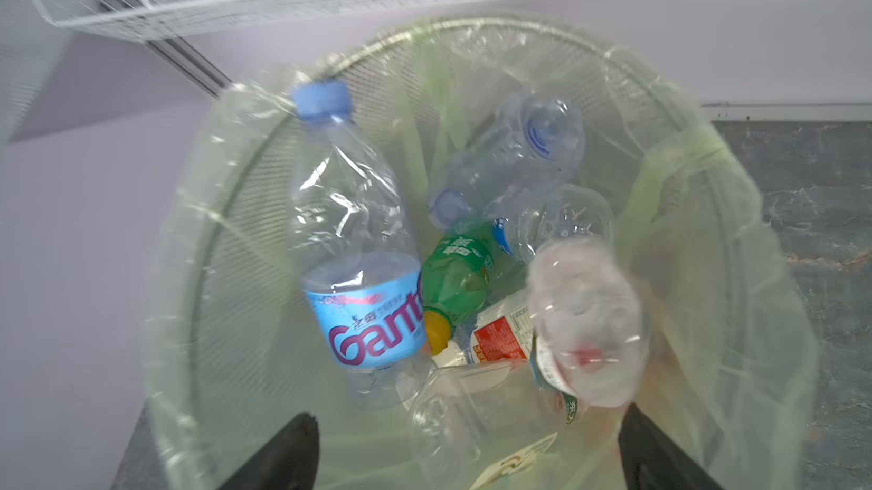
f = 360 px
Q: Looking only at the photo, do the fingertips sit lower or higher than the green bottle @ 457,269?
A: In the photo, the fingertips appear lower than the green bottle @ 457,269.
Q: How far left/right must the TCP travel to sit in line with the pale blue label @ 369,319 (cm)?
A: Close to 5.5 centimetres left.
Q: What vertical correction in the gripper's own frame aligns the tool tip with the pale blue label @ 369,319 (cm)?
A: Go 4.8 centimetres down.
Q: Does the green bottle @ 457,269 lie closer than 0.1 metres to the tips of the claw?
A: No
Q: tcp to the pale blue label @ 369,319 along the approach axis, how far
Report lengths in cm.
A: 10.1 centimetres more.
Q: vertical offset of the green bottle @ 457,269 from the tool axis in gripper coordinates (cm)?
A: Move the gripper 7.2 centimetres down.
